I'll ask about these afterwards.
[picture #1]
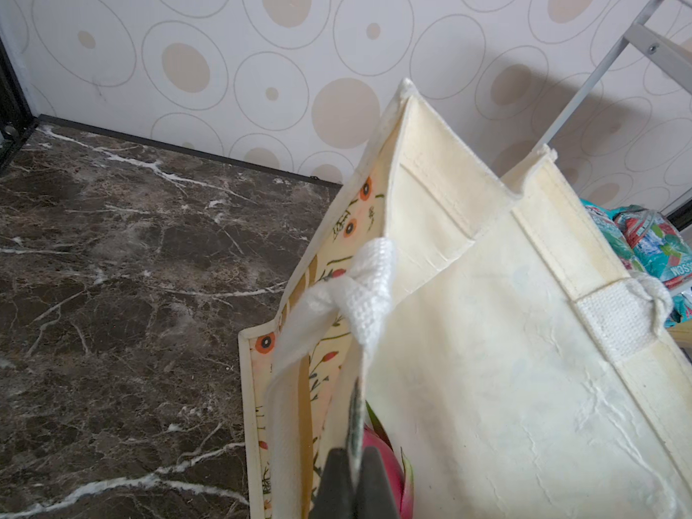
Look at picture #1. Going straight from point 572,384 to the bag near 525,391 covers 3 centimeters.
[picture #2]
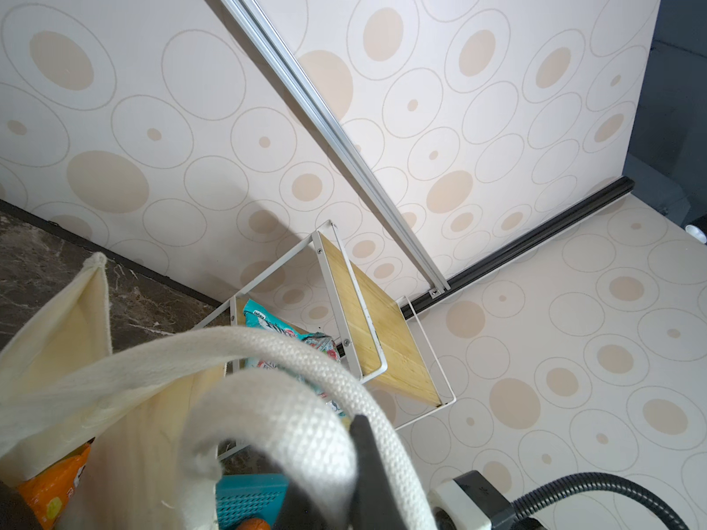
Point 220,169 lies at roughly 48 centimeters from the camera.
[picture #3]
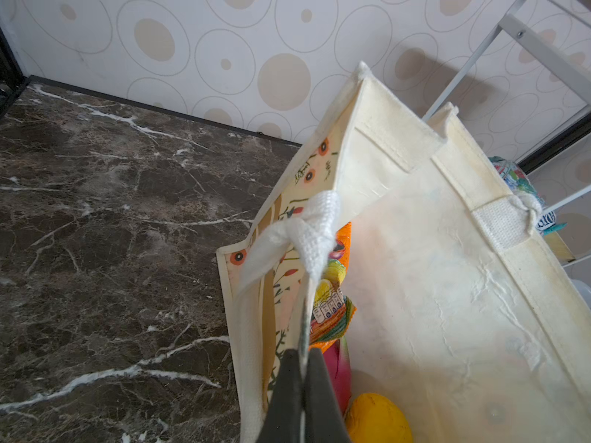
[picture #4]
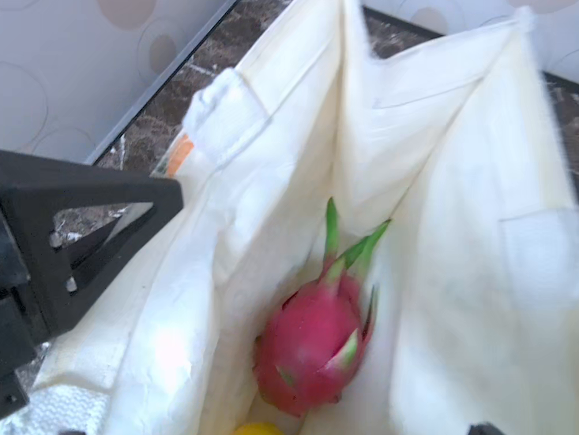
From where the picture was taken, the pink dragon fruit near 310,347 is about 32 centimeters away.
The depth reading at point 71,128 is 55 centimeters.
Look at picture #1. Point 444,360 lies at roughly 25 centimeters from the camera.
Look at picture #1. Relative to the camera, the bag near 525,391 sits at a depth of 22 centimeters.
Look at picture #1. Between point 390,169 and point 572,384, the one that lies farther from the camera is point 572,384.
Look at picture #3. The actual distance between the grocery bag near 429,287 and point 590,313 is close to 10 centimeters.
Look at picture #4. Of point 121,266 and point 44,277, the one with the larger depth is point 121,266.
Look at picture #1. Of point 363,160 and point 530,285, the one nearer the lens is point 363,160.
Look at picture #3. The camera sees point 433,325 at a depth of 24 centimeters.
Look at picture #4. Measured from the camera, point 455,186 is 22 centimeters away.
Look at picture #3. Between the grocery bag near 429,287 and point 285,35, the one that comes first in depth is the grocery bag near 429,287.
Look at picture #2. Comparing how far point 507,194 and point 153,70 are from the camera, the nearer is point 153,70.
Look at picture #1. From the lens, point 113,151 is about 46 centimeters away.
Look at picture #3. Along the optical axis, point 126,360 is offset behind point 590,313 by 10 centimeters.
